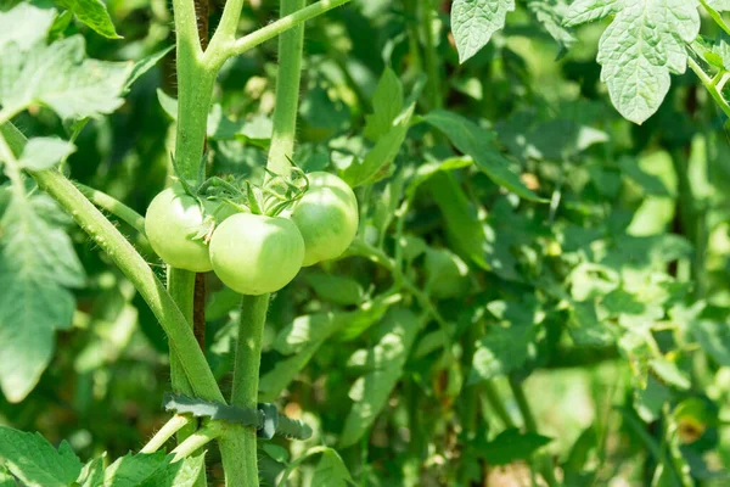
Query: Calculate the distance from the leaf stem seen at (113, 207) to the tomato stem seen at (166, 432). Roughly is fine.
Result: 144 mm
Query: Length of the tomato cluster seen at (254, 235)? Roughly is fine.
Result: 122 mm
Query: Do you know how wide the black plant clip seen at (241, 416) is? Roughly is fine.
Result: 10 mm
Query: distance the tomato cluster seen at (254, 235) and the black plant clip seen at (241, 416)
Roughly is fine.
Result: 140 mm
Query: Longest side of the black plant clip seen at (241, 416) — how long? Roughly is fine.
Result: 95 mm
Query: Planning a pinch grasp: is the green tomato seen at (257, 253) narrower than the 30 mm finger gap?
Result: no
